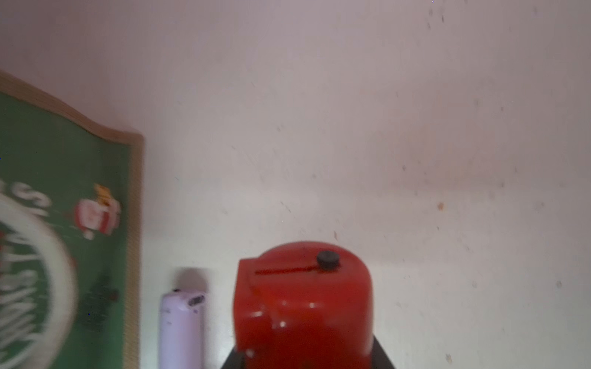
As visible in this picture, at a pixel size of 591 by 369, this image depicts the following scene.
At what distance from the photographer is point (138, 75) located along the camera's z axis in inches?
11.93

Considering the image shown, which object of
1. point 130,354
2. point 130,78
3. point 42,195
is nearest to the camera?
point 42,195

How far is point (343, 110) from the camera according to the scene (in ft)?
0.890

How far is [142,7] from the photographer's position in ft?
1.046

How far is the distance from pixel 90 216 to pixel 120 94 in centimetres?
14.5

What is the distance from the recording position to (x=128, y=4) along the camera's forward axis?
1.055 ft

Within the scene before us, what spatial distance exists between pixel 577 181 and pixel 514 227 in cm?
7.8

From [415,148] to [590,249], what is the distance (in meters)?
0.187

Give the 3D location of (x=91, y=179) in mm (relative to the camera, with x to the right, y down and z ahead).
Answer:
(-182, -4, 233)

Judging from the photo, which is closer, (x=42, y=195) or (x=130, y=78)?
(x=42, y=195)

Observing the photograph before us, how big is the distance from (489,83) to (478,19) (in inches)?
2.80

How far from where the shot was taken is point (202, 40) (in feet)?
0.993

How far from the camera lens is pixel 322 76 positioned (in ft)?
0.919

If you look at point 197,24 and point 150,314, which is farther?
point 197,24

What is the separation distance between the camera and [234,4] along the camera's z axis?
1.006ft

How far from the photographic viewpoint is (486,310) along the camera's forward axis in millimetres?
225

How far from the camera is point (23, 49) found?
32.7 centimetres

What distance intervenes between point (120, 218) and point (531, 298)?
40.9 cm

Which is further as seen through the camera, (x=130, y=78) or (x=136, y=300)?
(x=130, y=78)

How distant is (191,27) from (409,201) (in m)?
0.307

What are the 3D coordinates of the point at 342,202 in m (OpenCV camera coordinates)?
(0.049, 0.018, 0.254)

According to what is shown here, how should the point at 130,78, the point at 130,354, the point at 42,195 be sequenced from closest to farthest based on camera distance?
the point at 42,195 < the point at 130,354 < the point at 130,78

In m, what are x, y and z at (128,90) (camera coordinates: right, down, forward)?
(-0.190, -0.100, 0.301)
